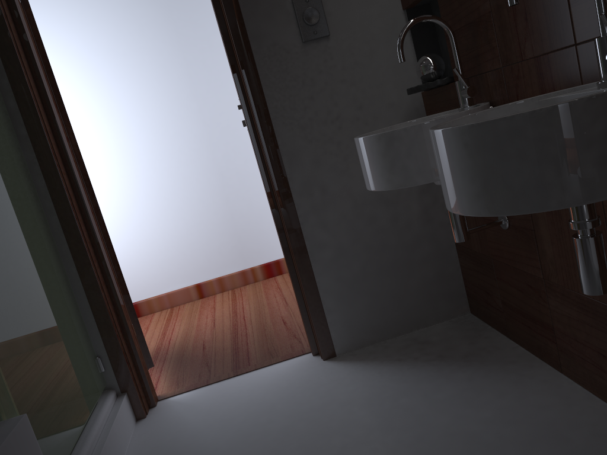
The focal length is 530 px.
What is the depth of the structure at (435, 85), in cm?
192.8
